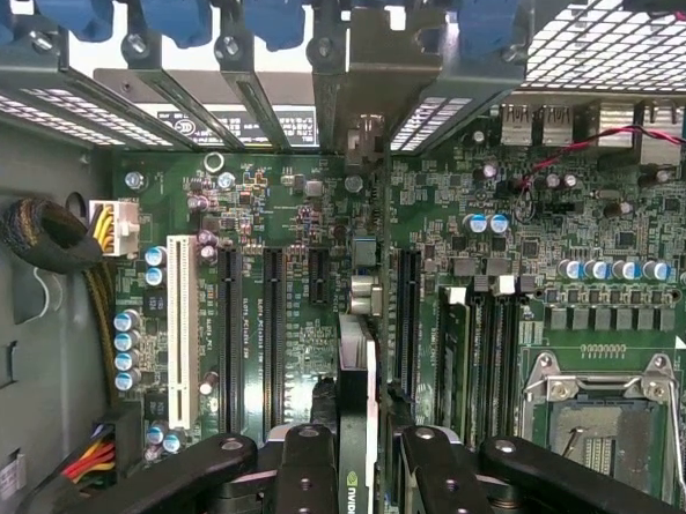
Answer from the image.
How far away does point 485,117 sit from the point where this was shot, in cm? approx. 19.0 centimetres
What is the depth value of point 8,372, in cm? approx. 15.3 centimetres
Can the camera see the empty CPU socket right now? yes
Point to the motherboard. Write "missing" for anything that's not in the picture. 280,205
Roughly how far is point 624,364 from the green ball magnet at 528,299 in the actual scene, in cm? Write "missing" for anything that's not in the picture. missing
